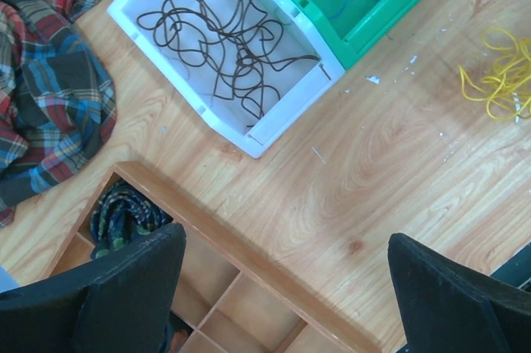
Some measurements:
To get the plaid cloth near column 25, row 96 more centred, should the arm rotate the camera a bit left?
=> Yes.
Should a centred tool travel towards or away from the left side of the frame to grab the plaid cloth near column 25, row 96?
=> Towards.
